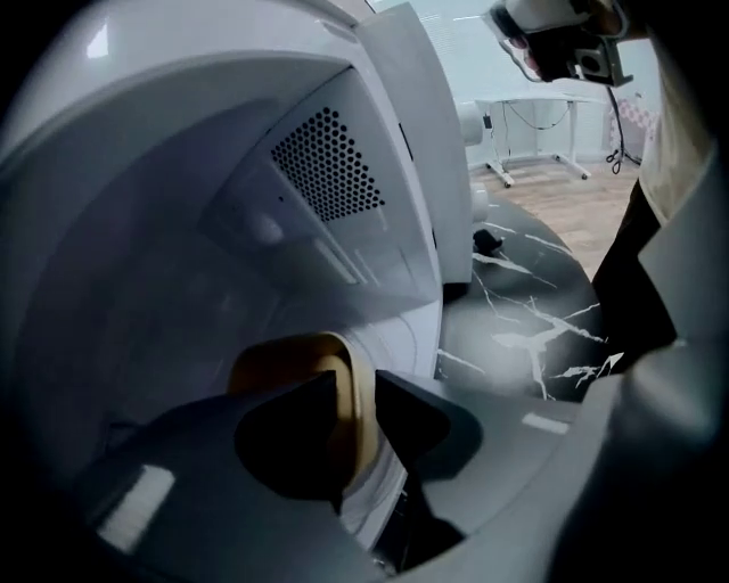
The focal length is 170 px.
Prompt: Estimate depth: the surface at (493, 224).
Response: 8.9 in.

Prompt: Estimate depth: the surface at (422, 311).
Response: 6.2 in.

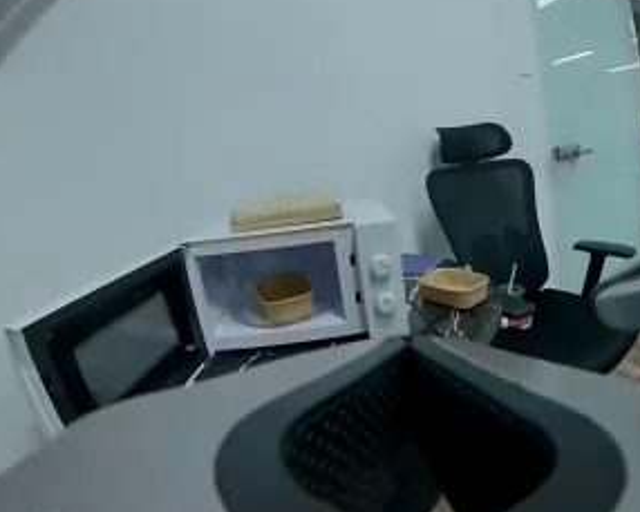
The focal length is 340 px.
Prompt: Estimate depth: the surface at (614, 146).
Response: 53.4 in.

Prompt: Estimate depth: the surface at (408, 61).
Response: 45.4 in.

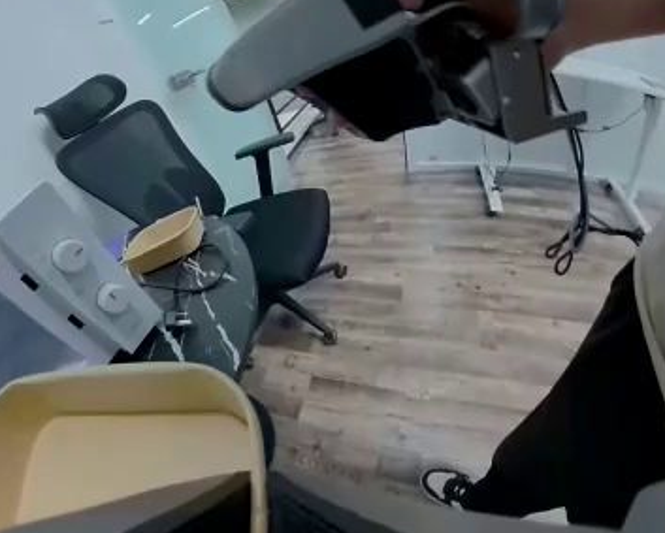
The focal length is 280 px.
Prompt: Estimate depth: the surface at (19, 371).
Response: 10.7 in.

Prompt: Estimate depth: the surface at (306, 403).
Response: 37.1 in.

